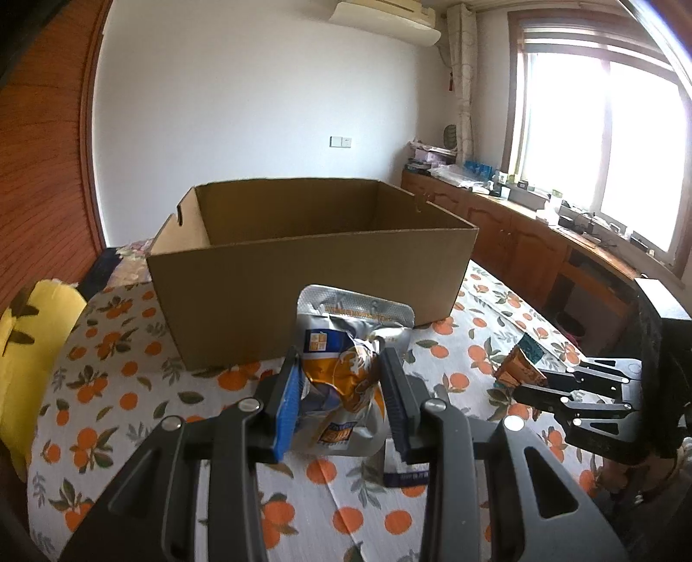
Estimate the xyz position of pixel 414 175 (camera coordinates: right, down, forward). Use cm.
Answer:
(57.7, -90.9, 198.3)

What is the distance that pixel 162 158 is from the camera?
1398 mm

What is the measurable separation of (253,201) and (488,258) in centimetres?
149.2

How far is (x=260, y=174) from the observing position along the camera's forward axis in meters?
1.763

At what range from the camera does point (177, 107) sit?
4.088ft

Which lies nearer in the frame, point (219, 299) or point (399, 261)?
point (219, 299)

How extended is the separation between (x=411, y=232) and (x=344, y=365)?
0.145m

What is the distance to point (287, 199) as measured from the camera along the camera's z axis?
0.385 metres

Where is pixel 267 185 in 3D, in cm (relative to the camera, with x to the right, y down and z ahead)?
(-11.4, -15.0, 36.4)

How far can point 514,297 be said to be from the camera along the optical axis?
1.239ft

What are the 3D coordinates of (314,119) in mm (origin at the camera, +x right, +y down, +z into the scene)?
(-222, -1231, 1670)

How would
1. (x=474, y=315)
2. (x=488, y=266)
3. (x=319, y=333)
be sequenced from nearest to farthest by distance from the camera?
(x=319, y=333) < (x=474, y=315) < (x=488, y=266)

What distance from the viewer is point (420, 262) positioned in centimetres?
24.0

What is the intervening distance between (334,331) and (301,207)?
0.330 m

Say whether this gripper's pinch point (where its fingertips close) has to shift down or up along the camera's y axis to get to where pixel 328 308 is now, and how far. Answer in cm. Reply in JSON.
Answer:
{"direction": "up", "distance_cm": 2.5}

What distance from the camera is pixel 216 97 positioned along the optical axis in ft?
4.345

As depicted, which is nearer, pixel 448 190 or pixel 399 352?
pixel 399 352

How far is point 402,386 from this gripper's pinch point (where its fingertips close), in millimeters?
44

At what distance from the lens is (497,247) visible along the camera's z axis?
136.6cm

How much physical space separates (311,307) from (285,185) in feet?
1.036

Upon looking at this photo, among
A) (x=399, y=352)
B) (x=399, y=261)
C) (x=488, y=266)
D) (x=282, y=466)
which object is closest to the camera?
(x=399, y=352)

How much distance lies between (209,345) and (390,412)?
174 mm

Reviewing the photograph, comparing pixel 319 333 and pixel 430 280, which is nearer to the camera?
pixel 319 333

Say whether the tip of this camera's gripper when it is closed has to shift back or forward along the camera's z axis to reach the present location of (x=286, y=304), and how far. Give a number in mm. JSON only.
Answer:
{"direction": "forward", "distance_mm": 78}

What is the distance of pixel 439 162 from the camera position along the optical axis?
1.870m

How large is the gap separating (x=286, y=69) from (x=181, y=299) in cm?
199.1

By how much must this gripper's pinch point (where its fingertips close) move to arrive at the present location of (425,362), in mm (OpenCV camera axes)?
(83, 42, 124)
